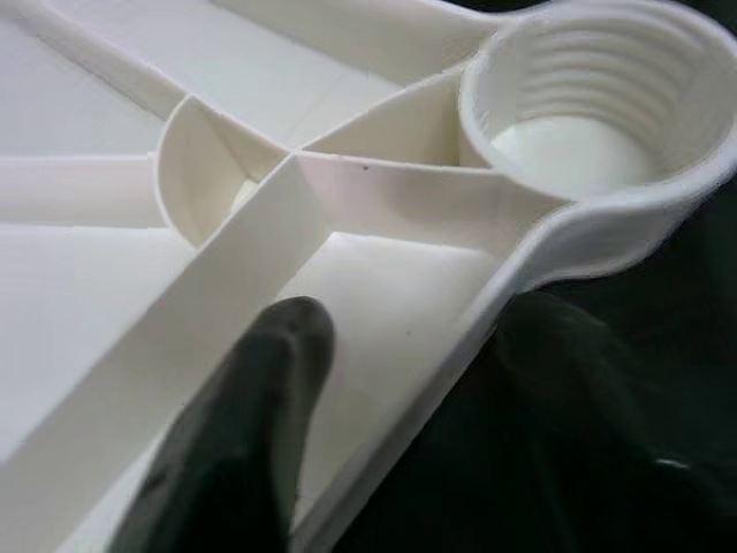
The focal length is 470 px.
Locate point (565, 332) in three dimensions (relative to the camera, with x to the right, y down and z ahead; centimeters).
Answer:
(3.0, 0.9, 7.4)

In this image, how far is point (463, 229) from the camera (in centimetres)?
11.5

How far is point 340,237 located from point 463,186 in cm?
4.0

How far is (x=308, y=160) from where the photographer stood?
118 millimetres

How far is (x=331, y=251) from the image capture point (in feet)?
0.42

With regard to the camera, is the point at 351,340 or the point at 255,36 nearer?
the point at 351,340

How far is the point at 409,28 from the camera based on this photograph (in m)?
0.12

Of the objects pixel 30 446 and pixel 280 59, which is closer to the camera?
pixel 30 446

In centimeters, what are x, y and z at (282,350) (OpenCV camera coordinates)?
(-1.5, 1.2, 7.4)

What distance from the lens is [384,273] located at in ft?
0.40

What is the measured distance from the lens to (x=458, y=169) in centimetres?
10.3

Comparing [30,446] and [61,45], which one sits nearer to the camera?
[30,446]

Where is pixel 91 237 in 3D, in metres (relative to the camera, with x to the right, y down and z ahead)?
(-0.092, -0.012, 0.151)

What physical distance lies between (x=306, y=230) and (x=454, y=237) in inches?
1.54

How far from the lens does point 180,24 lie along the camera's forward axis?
0.574 ft

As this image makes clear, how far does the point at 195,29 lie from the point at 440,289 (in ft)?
0.45

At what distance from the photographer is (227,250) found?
10.8 cm

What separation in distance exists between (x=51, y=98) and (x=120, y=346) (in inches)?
4.86

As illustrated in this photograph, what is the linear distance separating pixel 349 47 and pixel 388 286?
0.07m

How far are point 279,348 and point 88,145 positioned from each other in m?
0.12

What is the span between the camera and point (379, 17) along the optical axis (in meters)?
0.12
